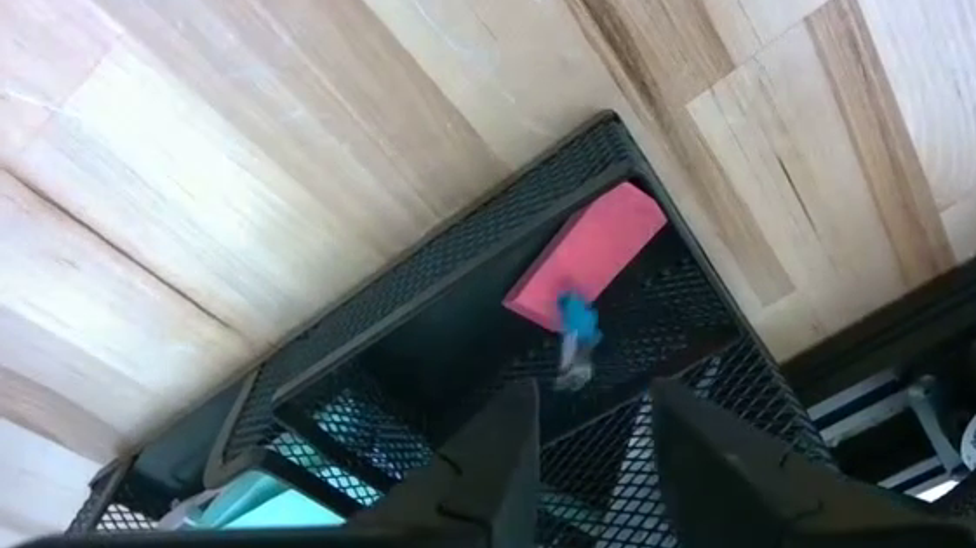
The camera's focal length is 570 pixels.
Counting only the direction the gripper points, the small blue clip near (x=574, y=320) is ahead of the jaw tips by 4.6 centimeters.
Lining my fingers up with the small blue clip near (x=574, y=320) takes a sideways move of 0.5 centimeters left.
